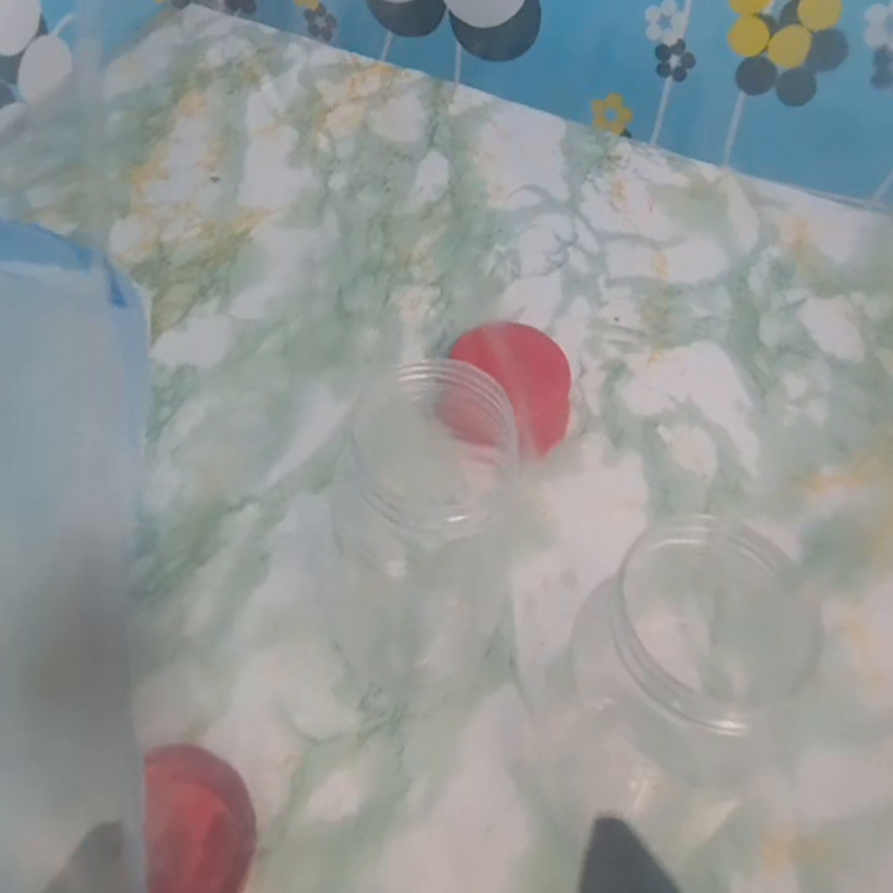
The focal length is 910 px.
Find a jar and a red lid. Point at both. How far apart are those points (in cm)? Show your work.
Jar: pixel (427, 443), depth ≈ 47.1 cm
Red lid: pixel (202, 832), depth ≈ 34.2 cm
Gap across the image ≈ 15.8 cm
Depth gap = 47.1 - 34.2 = 12.9 cm
Straight-line distance = sqrt(gap across the image^2 + depth gap^2) = sqrt(15.8^2 + 12.9^2) = 20.4 cm
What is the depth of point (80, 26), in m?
0.695
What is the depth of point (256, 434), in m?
0.473
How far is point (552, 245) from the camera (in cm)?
57.9
